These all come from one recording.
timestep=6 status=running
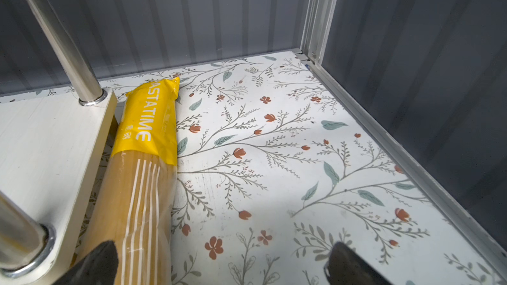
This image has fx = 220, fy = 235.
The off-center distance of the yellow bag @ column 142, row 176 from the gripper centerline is 7.2 centimetres to the left.
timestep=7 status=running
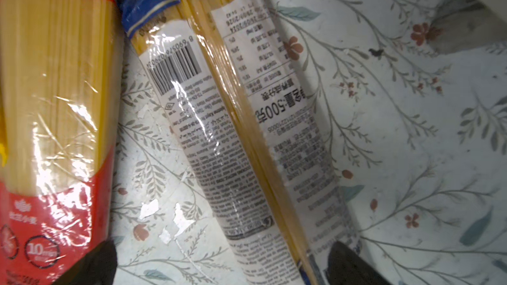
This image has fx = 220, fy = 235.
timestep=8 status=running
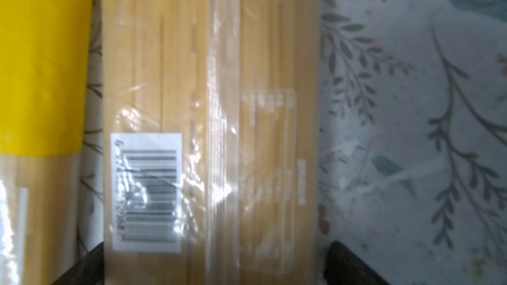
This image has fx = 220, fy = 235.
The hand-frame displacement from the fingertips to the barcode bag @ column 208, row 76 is 0.3 centimetres to the left, 7.1 centimetres up and 0.6 centimetres forward.
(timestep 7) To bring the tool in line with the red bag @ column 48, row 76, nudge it left.
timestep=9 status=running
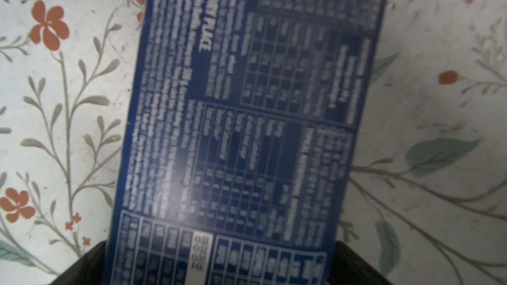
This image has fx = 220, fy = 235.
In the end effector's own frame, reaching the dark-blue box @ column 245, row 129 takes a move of 0.7 centimetres to the right, 6.0 centimetres up and 0.6 centimetres back.
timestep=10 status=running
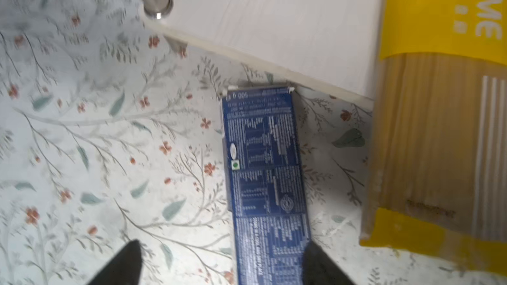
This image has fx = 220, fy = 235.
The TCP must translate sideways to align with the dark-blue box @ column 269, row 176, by 4.6 centimetres to the right.
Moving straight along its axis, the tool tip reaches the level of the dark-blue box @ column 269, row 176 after 10.2 centimetres.
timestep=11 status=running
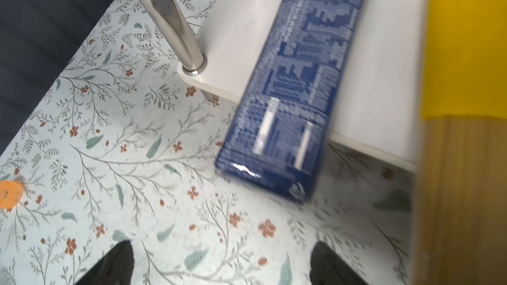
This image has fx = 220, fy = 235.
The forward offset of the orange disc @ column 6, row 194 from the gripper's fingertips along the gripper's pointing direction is 19.4 centimetres.
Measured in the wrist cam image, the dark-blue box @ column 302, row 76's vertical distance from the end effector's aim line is 4.9 centimetres up.
